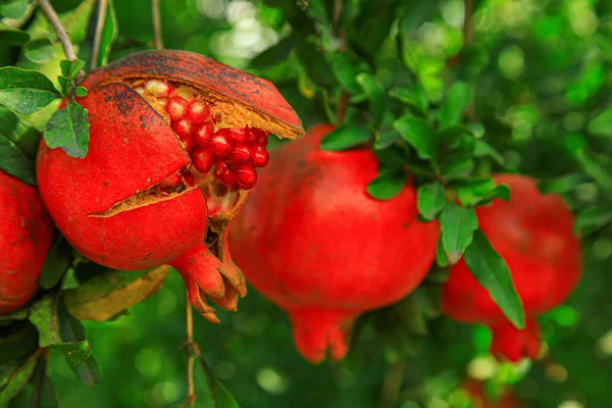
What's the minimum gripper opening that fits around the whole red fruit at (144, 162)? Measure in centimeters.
8.7 centimeters
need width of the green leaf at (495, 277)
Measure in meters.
0.015 meters
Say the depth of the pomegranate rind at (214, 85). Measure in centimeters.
41.3 centimeters
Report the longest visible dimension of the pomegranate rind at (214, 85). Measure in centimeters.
8.3 centimeters
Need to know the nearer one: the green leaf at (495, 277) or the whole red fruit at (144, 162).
the whole red fruit
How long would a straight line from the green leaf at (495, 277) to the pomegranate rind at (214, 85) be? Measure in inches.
7.1 inches
